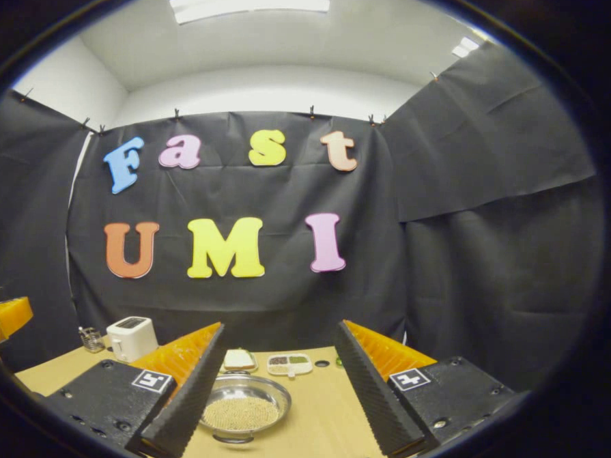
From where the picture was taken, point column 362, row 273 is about 102.8 centimeters away.
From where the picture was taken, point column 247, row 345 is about 86.7 centimeters away.
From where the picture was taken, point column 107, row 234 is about 70.7 centimeters away.
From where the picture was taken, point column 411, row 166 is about 101.8 centimeters away.
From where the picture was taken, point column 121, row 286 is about 69.4 centimeters away.
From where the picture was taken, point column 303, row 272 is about 98.4 centimeters away.
